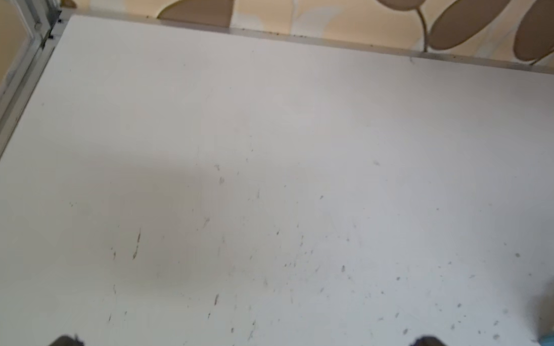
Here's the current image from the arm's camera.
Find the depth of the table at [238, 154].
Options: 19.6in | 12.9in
12.9in

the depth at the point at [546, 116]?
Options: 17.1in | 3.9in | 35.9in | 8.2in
17.1in

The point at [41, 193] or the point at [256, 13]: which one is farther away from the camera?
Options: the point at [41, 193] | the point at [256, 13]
the point at [256, 13]

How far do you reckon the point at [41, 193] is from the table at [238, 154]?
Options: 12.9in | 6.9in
6.9in

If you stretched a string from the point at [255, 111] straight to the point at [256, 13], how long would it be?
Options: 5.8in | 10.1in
5.8in

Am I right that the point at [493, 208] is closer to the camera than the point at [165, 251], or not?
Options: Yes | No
No

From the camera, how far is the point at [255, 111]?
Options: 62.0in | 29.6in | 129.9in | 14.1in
14.1in

